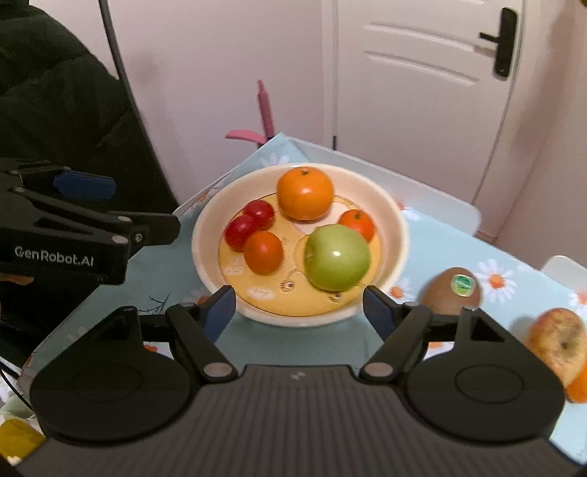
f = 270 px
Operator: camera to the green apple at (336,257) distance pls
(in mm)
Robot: 199 millimetres.
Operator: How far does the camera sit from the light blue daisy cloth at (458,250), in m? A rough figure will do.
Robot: 0.26 metres.
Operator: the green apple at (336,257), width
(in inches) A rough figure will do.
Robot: 2 inches.
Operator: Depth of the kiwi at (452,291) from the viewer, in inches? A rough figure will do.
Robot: 7 inches.
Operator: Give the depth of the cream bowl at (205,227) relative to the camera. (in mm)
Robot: 258 millimetres.
